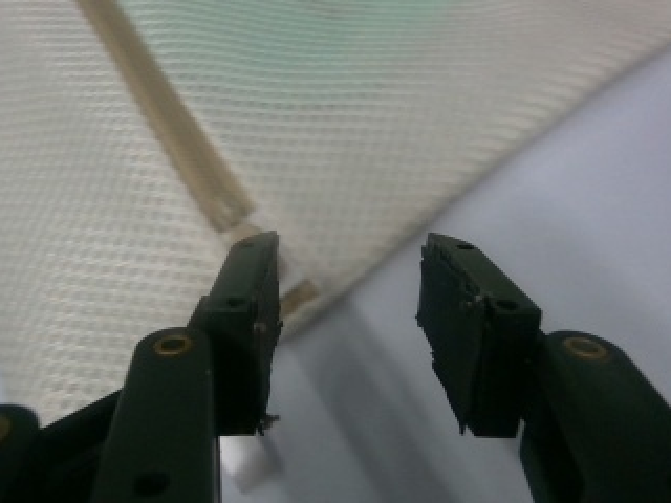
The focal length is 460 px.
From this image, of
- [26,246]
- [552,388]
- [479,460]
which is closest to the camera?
[552,388]

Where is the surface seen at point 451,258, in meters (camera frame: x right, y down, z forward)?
(0.023, 0.001, 0.091)

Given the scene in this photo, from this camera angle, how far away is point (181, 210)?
14.6 centimetres

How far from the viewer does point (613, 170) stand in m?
0.155

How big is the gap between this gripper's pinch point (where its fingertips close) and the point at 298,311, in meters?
0.028

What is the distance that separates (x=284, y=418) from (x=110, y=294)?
6.6cm

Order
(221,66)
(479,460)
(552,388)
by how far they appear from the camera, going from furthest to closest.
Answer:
(221,66) > (479,460) > (552,388)

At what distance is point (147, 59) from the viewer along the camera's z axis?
0.169 metres

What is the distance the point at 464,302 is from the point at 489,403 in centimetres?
1.7

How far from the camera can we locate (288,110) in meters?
0.160

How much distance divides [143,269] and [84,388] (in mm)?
39

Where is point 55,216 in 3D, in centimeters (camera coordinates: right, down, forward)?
(-9.5, -1.2, 14.8)

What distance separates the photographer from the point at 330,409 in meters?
0.127

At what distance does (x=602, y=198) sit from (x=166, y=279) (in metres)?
0.141

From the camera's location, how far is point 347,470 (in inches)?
4.78

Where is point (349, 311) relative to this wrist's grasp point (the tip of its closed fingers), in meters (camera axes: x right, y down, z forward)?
(0.003, 0.011, 0.025)

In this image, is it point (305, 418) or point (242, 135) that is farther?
point (242, 135)

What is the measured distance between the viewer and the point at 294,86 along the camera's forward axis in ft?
0.537

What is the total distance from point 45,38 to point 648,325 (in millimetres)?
238

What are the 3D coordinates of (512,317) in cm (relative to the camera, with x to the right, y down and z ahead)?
(2.7, 1.0, 7.3)

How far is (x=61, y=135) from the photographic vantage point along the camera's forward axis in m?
0.160

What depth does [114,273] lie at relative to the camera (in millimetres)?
139

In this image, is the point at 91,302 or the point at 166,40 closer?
the point at 91,302

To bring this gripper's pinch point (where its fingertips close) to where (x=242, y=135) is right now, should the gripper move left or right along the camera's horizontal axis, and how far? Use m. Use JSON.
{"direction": "left", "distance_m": 0.034}

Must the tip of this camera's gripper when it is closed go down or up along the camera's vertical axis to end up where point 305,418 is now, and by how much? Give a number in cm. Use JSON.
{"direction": "down", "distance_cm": 4.0}

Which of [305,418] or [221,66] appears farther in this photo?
[221,66]

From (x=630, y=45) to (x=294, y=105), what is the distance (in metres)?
0.123
